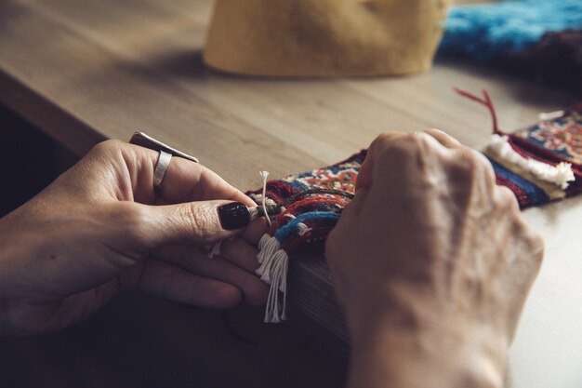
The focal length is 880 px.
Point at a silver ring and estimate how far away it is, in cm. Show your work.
Pixel: (161, 168)
Opposite edges: (155, 188), (165, 152)
Apparent size = √((165 - 155)² + (188 - 152)²) = 37 px
Physical size ≈ 1.9 cm
Distance = focal length · physical size / apparent size = 880 · 1.9 / 37 = 45.2 cm
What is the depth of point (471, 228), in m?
0.379
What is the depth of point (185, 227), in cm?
40.8
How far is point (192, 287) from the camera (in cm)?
43.6
